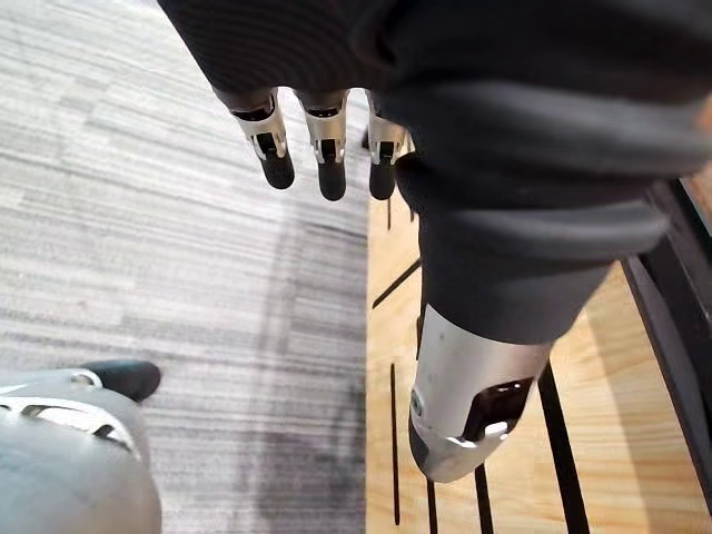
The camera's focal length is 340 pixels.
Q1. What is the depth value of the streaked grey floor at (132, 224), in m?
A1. 0.680

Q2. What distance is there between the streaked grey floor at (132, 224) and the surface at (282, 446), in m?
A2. 0.526

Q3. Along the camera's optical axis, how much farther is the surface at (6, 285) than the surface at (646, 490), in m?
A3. 0.338

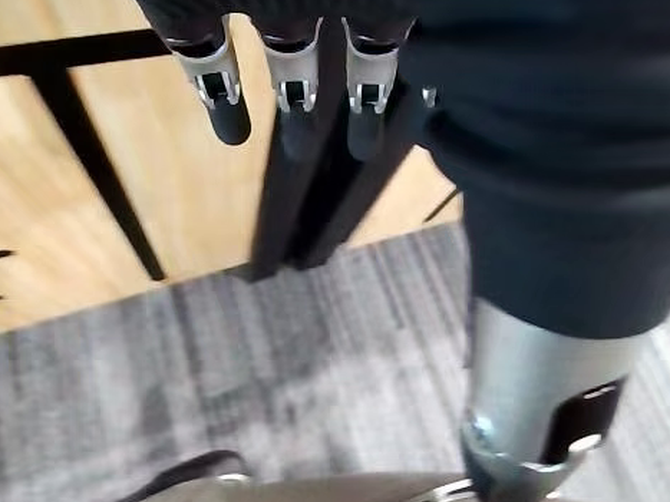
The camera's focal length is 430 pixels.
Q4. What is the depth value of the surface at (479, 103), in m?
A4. 0.062

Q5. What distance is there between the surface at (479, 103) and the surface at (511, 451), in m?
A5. 0.081

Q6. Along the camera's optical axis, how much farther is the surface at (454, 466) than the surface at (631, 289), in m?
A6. 0.609

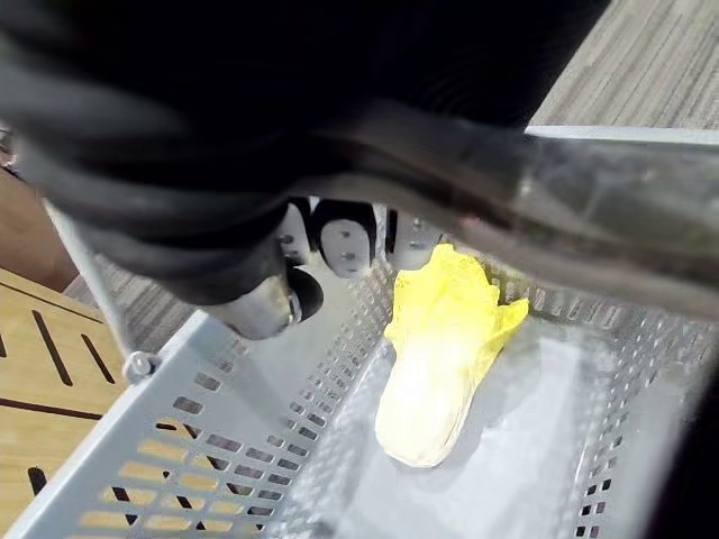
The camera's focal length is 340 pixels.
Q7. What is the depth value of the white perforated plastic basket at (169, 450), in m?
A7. 0.188

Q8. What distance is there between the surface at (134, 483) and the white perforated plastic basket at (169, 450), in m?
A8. 0.021

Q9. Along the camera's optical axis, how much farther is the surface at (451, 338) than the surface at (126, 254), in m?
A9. 0.224

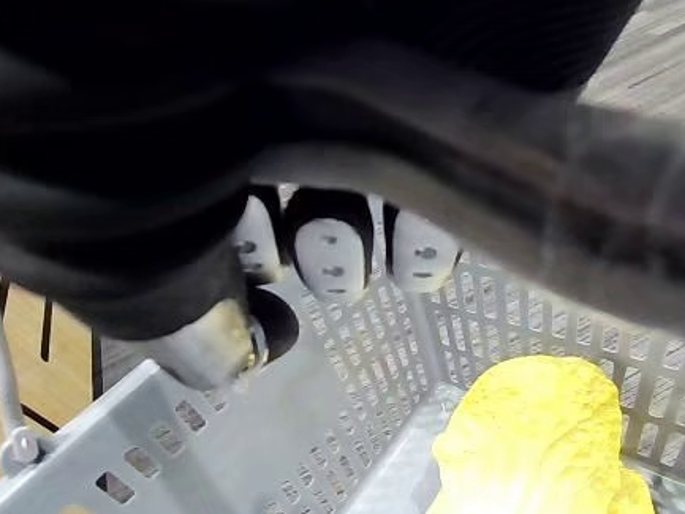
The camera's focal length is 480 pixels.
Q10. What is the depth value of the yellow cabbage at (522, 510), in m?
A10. 0.223

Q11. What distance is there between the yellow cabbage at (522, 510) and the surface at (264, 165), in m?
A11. 0.228

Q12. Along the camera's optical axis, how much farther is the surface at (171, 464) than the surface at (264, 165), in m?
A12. 0.132

